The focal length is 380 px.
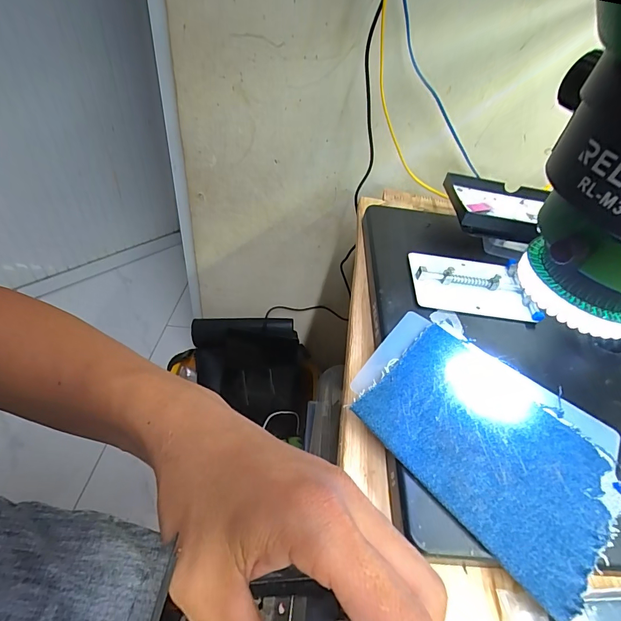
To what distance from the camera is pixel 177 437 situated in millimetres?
168

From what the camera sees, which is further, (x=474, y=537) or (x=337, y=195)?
(x=337, y=195)

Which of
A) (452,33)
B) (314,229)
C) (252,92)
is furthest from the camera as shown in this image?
(314,229)

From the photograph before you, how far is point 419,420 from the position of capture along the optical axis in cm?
27.1

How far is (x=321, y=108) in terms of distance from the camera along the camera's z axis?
0.500m

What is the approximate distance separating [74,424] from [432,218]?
1.366 feet

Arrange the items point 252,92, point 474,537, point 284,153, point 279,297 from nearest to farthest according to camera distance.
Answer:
1. point 474,537
2. point 252,92
3. point 284,153
4. point 279,297

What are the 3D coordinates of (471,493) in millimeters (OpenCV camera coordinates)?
(103, 118, 241)

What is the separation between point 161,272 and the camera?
144.4 cm

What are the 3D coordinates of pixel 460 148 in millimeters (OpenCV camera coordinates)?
(205, -221, 512)

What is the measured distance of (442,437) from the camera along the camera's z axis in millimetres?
264

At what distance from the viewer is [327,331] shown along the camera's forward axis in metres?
0.832

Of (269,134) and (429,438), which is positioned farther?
(269,134)

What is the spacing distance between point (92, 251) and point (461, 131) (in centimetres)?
117.6

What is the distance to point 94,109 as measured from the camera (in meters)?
1.067

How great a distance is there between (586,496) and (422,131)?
0.445 m

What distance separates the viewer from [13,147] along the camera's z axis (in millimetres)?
995

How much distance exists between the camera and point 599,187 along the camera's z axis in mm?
150

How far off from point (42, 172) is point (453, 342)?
122.8 cm

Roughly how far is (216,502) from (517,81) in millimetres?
530

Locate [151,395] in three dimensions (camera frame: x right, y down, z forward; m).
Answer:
(-0.080, 0.043, 0.190)

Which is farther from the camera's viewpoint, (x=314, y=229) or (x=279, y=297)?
(x=279, y=297)

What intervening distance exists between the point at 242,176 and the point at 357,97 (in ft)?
0.738
